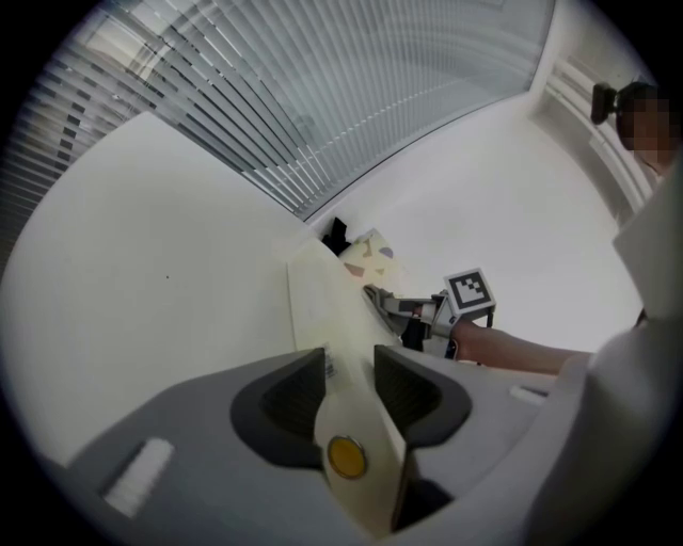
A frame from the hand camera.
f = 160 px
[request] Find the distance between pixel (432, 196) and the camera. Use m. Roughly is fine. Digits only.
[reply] 0.66
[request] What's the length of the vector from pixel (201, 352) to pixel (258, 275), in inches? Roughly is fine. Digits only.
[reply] 4
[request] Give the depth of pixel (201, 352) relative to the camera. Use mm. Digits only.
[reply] 70
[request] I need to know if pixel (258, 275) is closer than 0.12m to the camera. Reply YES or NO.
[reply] NO.
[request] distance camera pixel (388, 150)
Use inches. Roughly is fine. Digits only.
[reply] 19
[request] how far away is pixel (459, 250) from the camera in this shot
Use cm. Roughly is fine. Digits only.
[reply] 60
